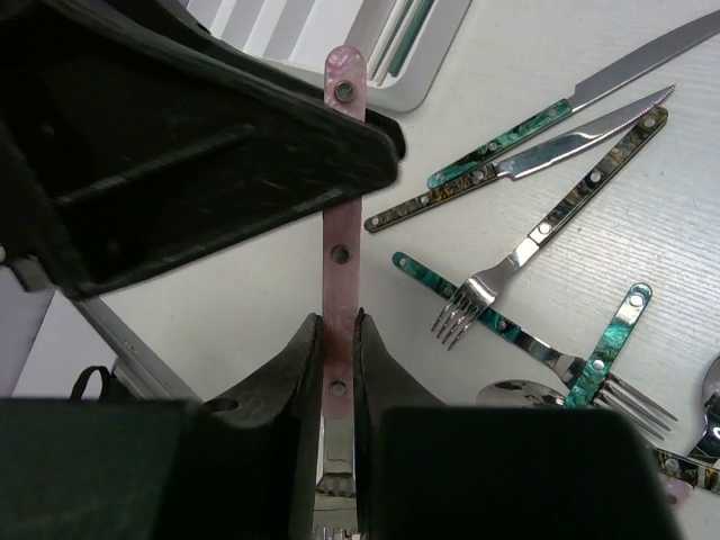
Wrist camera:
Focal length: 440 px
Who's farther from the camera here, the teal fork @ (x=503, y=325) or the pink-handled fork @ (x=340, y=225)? The teal fork is more distant.
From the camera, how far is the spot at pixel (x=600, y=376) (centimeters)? I'd estimate 26.8 centimeters.
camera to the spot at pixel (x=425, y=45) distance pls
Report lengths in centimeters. 34.6 centimeters or so.
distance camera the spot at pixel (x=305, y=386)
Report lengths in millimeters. 90 millimeters from the camera.
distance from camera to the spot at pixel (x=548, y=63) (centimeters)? I'd say 32.6 centimeters.
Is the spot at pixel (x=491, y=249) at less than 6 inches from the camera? no
